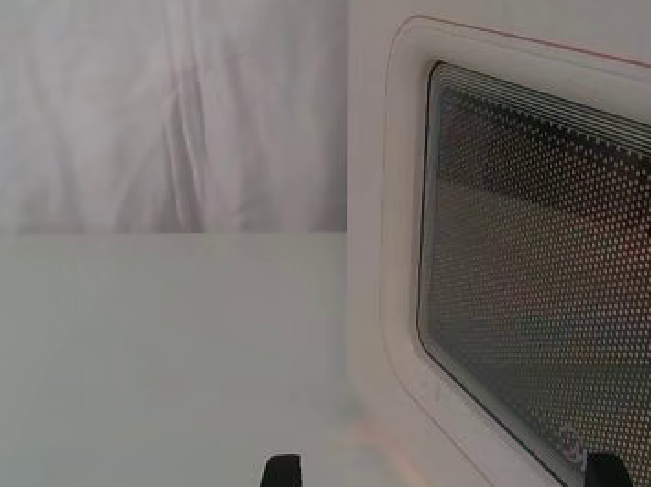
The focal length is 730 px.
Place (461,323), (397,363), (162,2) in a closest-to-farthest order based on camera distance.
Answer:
(461,323)
(397,363)
(162,2)

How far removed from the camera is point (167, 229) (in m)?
0.714

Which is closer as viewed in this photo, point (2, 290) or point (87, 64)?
point (2, 290)

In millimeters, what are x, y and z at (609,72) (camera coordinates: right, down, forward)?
(77, -47, 189)

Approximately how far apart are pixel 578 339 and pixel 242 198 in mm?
502

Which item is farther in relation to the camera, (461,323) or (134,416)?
(134,416)

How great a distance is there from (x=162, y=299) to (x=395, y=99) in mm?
292

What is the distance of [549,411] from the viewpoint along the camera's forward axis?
25.2 centimetres

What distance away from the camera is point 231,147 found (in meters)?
0.683

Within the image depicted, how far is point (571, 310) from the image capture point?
23.4 cm

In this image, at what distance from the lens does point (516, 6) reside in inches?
8.59

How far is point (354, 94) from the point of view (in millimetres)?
326

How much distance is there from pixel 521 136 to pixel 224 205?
0.493m

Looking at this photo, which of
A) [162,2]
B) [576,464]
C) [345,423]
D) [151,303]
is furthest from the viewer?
[162,2]

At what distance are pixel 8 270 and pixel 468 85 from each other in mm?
446

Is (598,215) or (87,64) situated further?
(87,64)

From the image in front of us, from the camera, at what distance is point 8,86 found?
660 mm

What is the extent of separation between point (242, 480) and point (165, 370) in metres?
0.114

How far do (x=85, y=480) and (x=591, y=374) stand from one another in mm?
256

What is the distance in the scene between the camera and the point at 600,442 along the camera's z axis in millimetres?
231

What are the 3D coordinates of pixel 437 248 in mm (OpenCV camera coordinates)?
(47, 2, 304)

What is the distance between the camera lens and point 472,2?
0.783 feet

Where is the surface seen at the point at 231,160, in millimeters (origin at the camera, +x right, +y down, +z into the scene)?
(-85, -78, 688)
